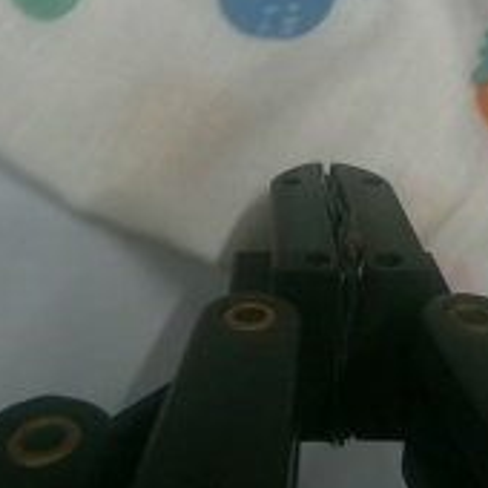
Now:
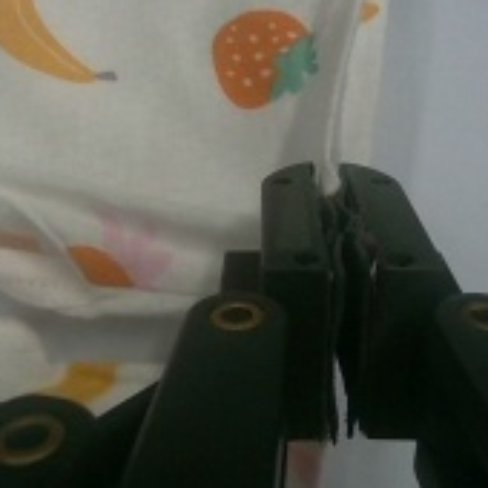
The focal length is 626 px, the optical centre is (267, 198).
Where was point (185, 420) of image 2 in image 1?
on the gripper
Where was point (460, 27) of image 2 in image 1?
out of view
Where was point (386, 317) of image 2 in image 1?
on the gripper
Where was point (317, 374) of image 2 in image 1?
on the gripper
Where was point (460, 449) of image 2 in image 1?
on the gripper
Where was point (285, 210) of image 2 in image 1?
on the gripper
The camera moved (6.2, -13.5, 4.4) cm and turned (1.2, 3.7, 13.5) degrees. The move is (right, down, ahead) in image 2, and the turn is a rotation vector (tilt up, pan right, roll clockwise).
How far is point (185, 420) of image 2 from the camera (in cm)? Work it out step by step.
Same point in image 1: it moves with the camera, so can't triangulate
Depth by eye ≈ 5.7 cm
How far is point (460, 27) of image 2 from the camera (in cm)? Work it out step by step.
Same point in image 1: out of view, so can't triangulate
Depth by eye ≈ 15.7 cm
